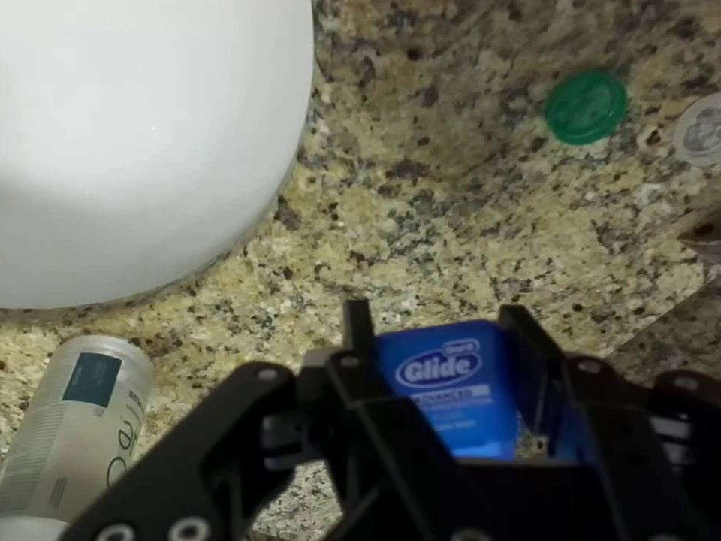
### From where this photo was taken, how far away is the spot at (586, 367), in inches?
5.0in.

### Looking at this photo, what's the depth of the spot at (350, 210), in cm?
27.0cm.

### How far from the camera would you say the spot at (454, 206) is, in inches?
10.6in.

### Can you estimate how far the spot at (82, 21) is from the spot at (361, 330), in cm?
16.9cm.

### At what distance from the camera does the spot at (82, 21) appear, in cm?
21.1cm.

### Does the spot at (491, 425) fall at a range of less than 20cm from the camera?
Yep.

